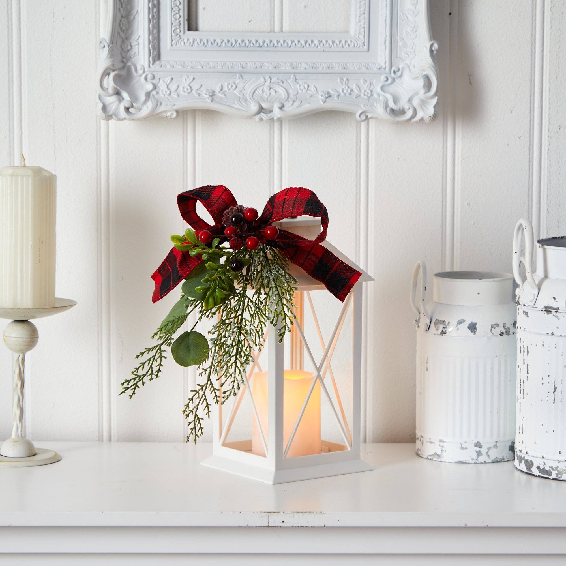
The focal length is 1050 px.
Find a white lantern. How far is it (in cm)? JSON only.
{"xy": [300, 391], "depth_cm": 104.6}
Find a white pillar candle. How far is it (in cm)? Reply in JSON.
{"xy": [289, 412], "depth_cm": 104.4}
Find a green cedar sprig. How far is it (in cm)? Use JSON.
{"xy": [231, 325], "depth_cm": 97.0}
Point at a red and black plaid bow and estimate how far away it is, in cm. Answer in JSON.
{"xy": [283, 242], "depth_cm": 99.8}
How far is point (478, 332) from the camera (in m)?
1.060
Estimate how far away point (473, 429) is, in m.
1.068
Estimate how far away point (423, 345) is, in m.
1.087
